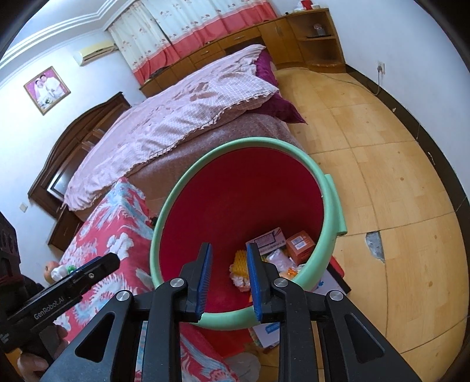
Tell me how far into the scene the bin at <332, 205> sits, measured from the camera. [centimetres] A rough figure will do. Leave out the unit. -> 15
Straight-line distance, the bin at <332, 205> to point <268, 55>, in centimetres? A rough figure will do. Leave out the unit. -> 217
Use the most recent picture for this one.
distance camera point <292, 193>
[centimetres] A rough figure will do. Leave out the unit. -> 28
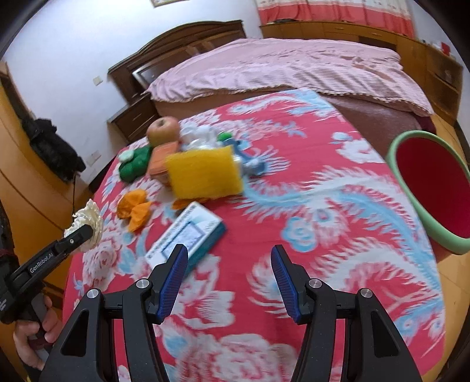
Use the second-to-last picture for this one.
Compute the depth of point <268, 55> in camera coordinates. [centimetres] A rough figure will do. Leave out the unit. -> 152
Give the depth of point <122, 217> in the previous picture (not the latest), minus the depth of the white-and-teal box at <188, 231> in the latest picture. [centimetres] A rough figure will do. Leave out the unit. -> 11
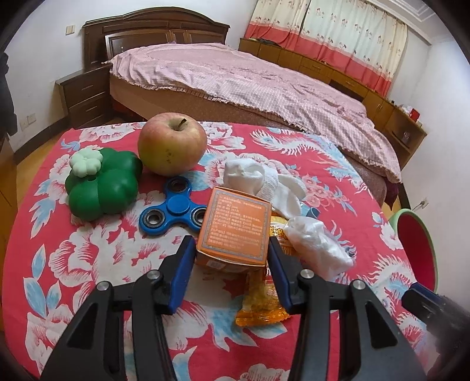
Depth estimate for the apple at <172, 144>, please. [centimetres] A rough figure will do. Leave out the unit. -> 15
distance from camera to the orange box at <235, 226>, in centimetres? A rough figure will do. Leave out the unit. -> 11
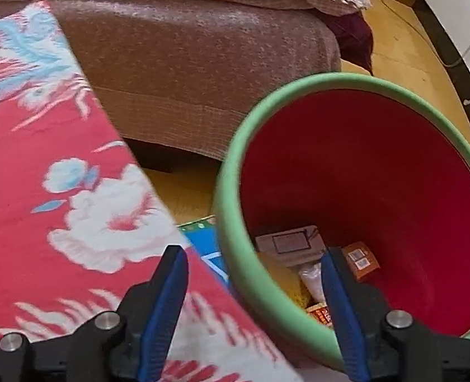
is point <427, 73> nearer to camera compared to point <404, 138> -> No.
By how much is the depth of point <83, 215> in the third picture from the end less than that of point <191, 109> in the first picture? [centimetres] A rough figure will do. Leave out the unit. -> 38
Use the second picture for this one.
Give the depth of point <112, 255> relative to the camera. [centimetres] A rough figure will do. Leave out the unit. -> 23
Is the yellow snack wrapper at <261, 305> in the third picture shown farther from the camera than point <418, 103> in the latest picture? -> No.
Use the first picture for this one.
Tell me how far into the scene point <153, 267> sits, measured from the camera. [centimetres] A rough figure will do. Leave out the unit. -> 20
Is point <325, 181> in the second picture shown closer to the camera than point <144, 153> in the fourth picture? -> Yes.
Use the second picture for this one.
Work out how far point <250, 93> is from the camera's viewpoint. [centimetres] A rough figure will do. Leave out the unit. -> 72
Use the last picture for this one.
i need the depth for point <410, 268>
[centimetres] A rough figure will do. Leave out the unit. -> 35
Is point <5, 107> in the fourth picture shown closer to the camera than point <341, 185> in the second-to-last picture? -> Yes.
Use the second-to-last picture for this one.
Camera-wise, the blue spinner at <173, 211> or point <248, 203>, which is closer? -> point <248, 203>
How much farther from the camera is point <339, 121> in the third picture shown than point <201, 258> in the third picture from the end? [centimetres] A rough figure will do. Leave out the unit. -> 41
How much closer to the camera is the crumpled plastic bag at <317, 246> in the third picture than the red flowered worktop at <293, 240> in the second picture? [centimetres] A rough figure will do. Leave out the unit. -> 4
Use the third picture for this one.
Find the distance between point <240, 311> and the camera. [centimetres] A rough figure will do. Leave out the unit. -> 11
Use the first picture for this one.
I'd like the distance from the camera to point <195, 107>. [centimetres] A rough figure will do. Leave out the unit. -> 55
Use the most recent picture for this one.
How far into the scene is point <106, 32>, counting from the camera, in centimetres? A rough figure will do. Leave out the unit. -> 50
